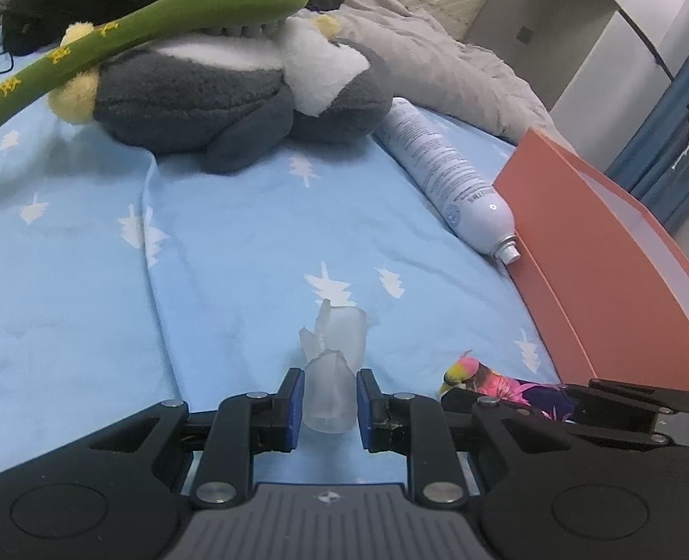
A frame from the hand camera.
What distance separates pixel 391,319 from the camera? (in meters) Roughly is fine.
roughly 0.24 meters
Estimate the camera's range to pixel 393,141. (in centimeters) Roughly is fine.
roughly 40 centimeters
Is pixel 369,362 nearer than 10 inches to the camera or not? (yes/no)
yes
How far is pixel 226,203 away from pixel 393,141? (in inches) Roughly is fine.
roughly 9 inches
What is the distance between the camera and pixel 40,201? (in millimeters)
roughly 187 millimeters
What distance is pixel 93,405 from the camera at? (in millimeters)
roughly 132 millimeters
